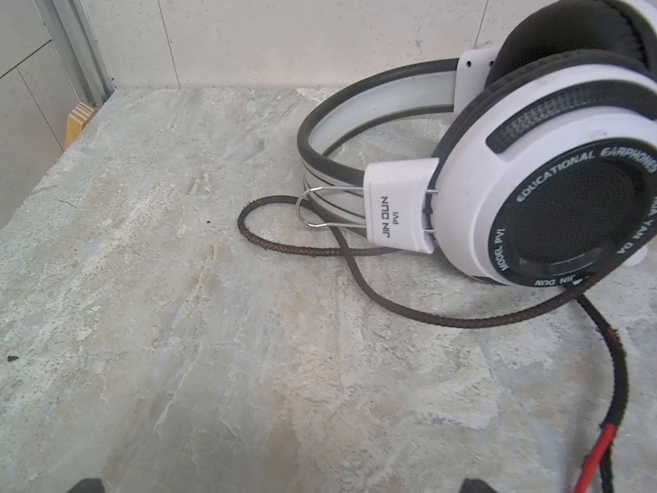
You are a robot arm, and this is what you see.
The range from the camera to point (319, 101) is 14.3 inches.
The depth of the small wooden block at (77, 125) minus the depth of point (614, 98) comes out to 7.3 inches.
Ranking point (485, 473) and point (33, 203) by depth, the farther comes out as point (33, 203).
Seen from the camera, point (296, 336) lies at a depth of 7.6 inches.
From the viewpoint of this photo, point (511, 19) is 15.1 inches away.
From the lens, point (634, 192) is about 6.5 inches away.
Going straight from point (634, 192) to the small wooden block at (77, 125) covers 16.5 inches.
